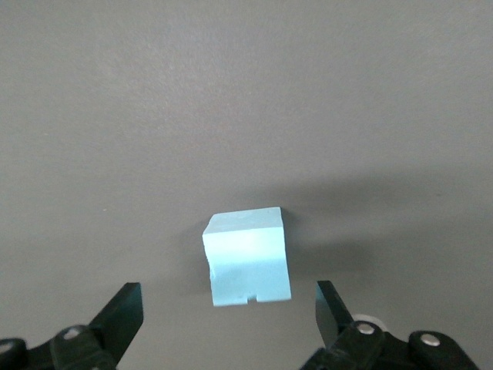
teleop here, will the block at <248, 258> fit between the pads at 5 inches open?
yes
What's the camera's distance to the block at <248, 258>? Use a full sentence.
From the viewpoint of this photo, the block at <248, 258> is 8 inches away.
